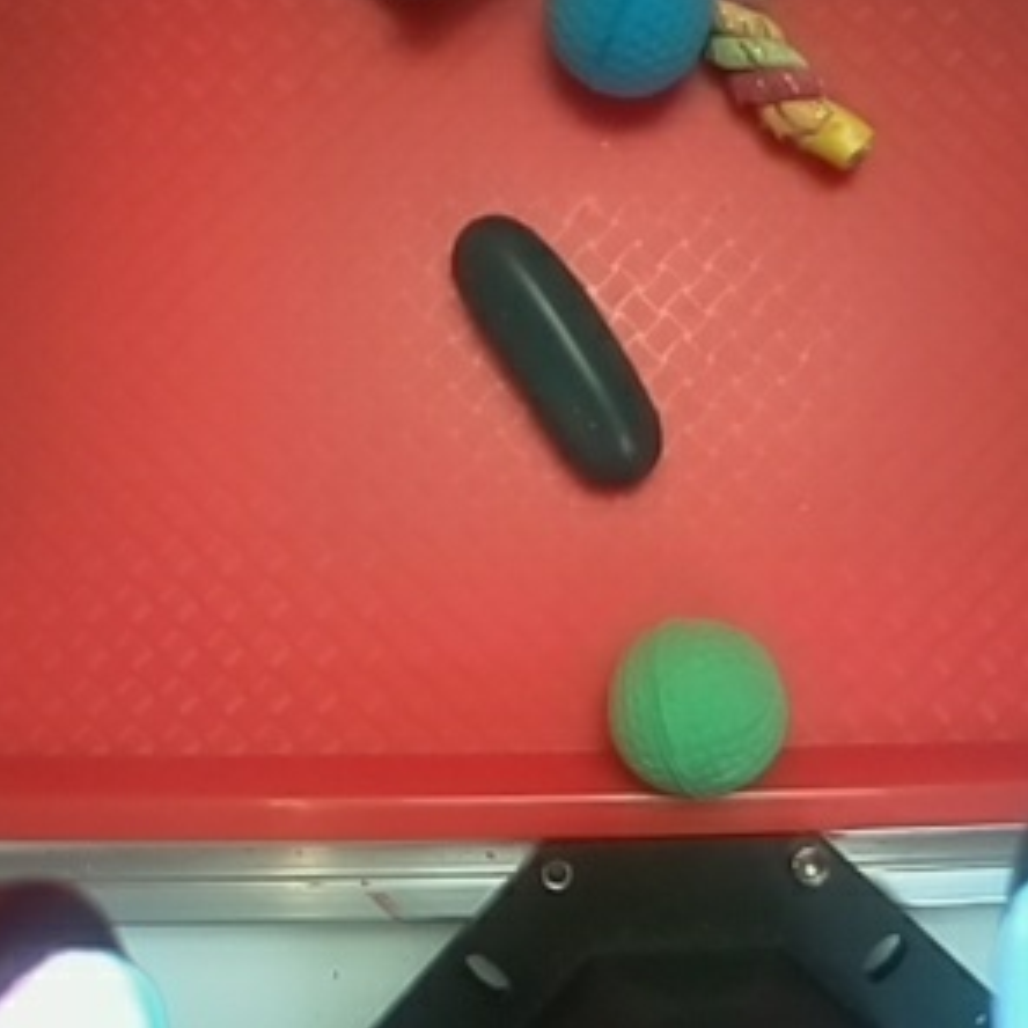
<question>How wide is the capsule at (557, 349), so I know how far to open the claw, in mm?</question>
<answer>25 mm wide.</answer>
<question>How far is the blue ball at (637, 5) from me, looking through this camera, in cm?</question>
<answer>I'd say 25.5 cm.</answer>
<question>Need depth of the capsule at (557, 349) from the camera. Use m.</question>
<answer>Its depth is about 0.265 m.</answer>
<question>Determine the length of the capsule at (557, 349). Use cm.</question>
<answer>Approximately 7.2 cm.</answer>
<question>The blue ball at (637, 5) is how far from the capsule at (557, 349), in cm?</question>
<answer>Roughly 7.9 cm in a straight line.</answer>
